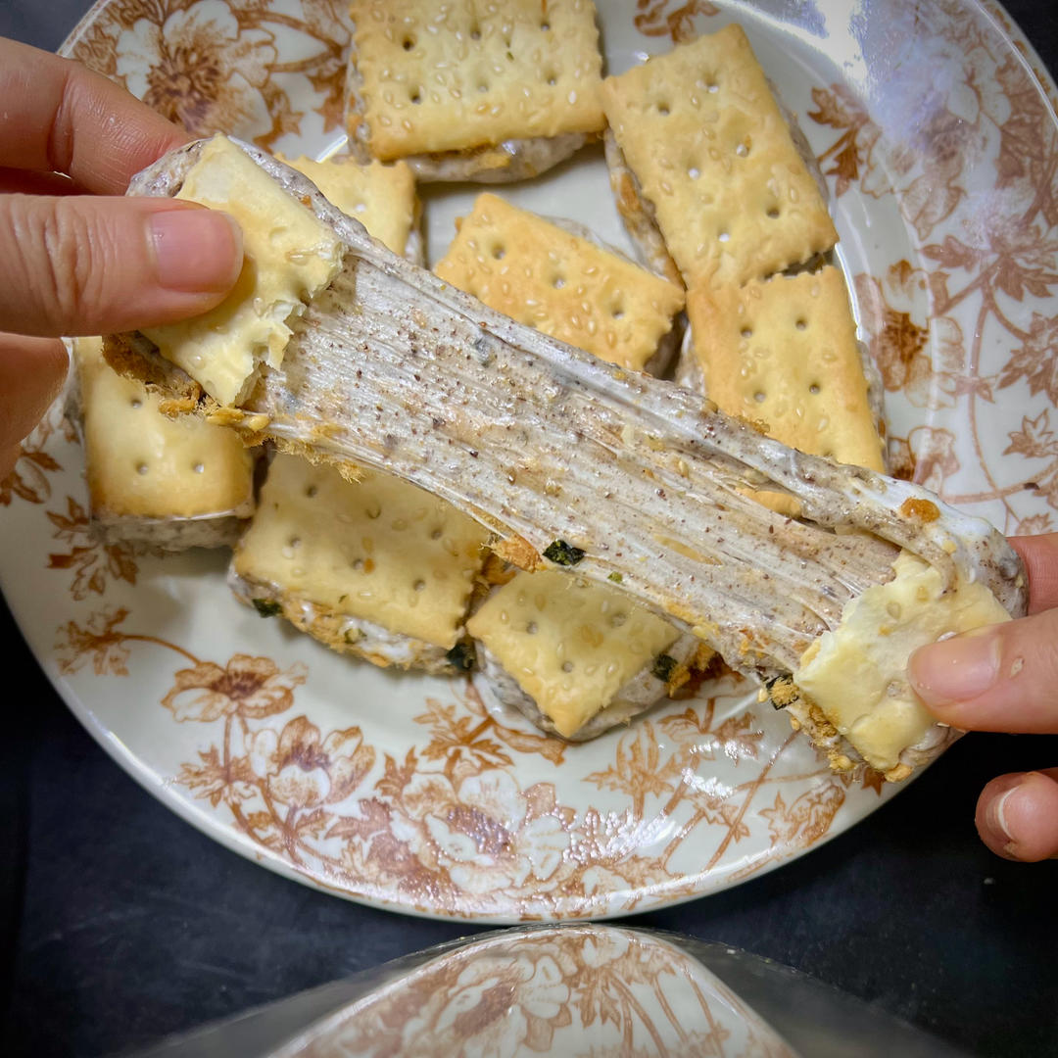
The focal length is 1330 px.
Q1. What's the z-distance of the saltine cracker located at (716, 162) from the camera in centimeters? Number only.
A1. 28.4

Q2. How far from the camera would you say the point at (289, 848) is in centimeters? Number only.
A2. 27.5

Q3. Measure the straight-line distance from the point at (326, 668) to the saltine cracker located at (716, 162). In centimeters, please. Number only.
A3. 13.8

Q4. Taking depth into account, what's the distance between the point at (289, 848) and the point at (107, 120) in centimeters? Number only.
A4. 15.2

Q5. Depth of the point at (77, 376) from the viewer in centimeters? Number only.
A5. 27.2

Q6. In this picture, how far from the camera is the point at (107, 120) in centimeters? Number only.
A6. 26.5

Q7. What distance is the point at (326, 668) from the camera at in centimeters? Number only.
A7. 29.2

